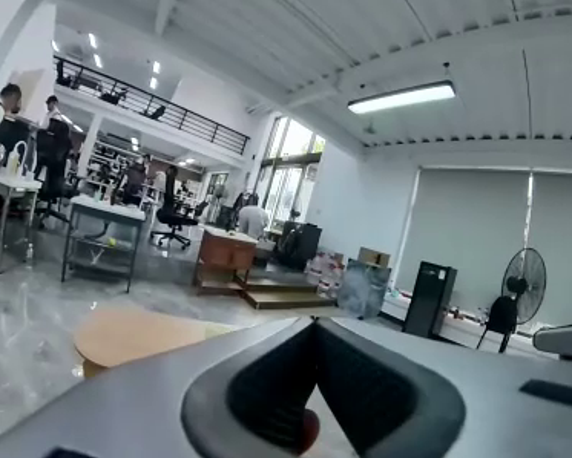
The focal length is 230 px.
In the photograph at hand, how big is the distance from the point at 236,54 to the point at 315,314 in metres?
3.532

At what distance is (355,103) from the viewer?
228.9 centimetres

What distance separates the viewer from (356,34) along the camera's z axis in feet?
5.329

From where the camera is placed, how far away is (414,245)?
343.1 cm

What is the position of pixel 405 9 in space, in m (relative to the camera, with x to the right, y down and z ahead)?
(0.877, -1.677, 1.174)

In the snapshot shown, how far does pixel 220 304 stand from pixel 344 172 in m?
3.568

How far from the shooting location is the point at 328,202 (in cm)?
494.1

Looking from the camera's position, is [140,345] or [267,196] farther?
[267,196]

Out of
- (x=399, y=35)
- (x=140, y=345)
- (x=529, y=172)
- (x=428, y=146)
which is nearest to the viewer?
(x=140, y=345)

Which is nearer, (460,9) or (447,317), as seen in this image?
(460,9)

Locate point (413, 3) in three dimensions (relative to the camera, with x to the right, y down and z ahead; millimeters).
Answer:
(906, -1673, 1096)

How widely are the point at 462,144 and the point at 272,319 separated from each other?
3.630m

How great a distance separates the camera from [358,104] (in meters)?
2.271

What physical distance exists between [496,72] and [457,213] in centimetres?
215.5

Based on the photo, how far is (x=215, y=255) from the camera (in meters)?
2.719

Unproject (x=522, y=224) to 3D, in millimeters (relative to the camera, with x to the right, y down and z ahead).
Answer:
(3152, 18, 2210)

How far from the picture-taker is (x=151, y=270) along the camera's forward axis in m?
2.665

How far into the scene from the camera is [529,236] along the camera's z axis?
2.107 metres

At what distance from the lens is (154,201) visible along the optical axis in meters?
4.571

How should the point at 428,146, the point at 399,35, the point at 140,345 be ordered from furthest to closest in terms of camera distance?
1. the point at 428,146
2. the point at 399,35
3. the point at 140,345

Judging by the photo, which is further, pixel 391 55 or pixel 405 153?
pixel 405 153

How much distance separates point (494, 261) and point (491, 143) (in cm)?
169.5

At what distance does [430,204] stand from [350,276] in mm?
1769
